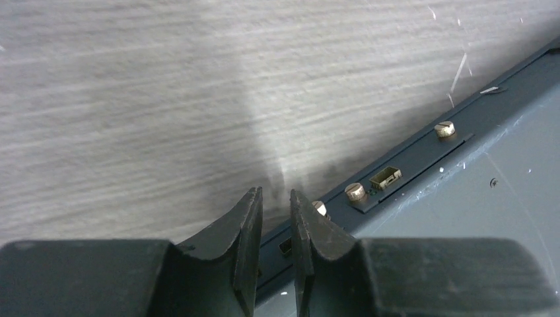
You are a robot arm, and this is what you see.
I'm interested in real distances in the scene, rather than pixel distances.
distance from the spot at column 267, row 118 to the spot at column 82, row 15?

about 0.096 metres

how far is the spot at column 127, row 42 from the spot at column 341, row 48 in real life

about 0.111 metres

What is the depth value of the spot at column 341, row 48?

about 0.163 metres

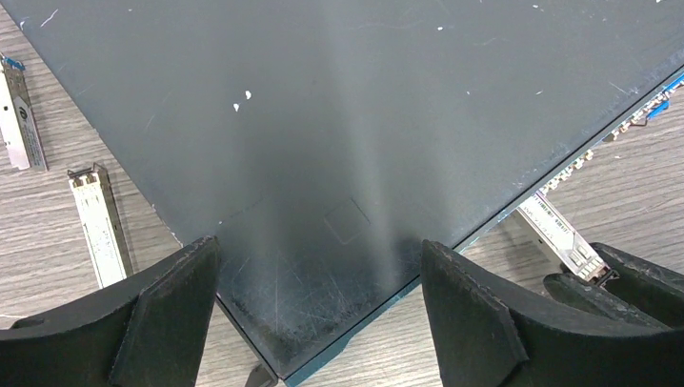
distance from the spot at column 79, row 354 to the spot at column 468, row 251?

about 0.172 metres

how far is the spot at column 598, row 229 from the spot at column 430, row 277 in real life

about 0.118 metres

What is the depth value of the spot at column 381, row 10?

about 0.162 metres

